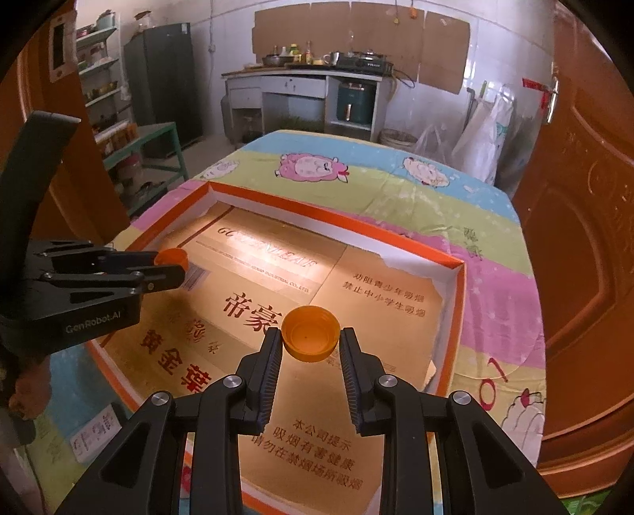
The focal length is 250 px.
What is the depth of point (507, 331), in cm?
17.7
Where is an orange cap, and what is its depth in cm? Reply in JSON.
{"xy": [311, 329], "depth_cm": 12.3}
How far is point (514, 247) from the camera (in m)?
0.259
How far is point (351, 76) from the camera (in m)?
1.077
